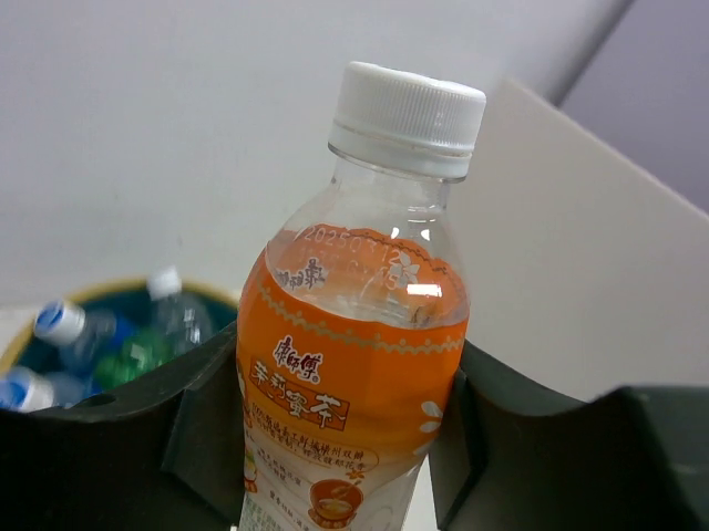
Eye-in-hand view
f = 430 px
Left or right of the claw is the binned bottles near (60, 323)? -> left
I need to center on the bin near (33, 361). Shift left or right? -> left
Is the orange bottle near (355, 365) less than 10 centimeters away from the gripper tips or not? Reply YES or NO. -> YES
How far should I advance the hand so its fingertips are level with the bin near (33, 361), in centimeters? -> 8.7 centimeters
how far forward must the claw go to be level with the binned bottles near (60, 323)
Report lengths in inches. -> 4.4 inches
